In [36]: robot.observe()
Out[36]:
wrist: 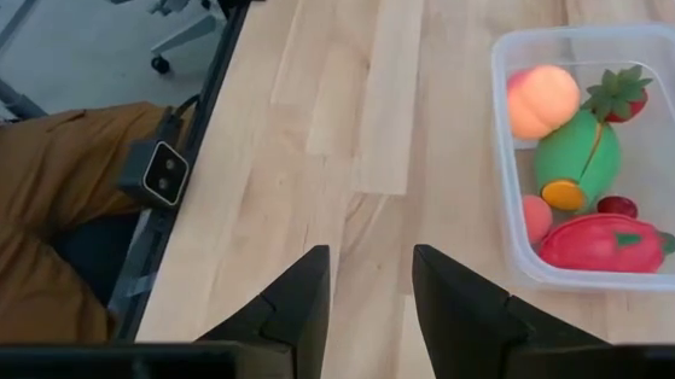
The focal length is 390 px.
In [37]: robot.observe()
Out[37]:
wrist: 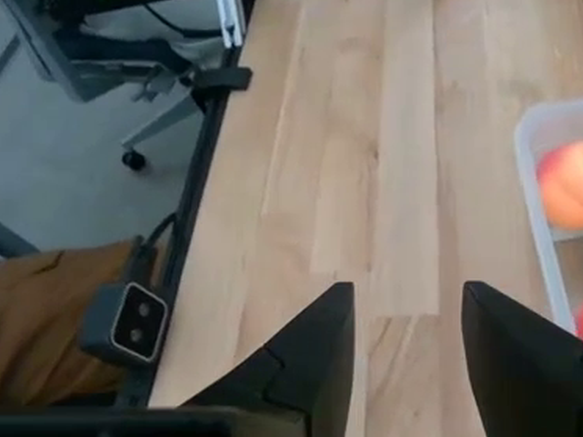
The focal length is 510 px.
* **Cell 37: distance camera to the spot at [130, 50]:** 47.5 inches
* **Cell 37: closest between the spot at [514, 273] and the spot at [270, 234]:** the spot at [514, 273]
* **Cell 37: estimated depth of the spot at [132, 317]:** 13.6 inches
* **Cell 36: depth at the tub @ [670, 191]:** 9.5 inches
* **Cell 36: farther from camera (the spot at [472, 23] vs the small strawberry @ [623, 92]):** the spot at [472, 23]
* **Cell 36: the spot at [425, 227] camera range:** 11.8 inches
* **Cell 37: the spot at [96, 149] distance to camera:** 71.1 inches
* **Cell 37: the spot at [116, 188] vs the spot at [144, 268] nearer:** the spot at [144, 268]
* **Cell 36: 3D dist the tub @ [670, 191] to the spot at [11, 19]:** 97.7 inches
